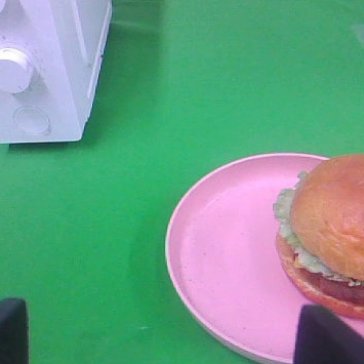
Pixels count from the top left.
Input: what's the side-to-side gap from the fingers to the burger at (362, 234)
In centimetres, please.
Output: 13.2 cm to the right.
Input: How deep is the burger at (362, 234) relative to the fingertips, in the gripper's pointing direction? In centimetres, please.
Output: 20.2 cm.
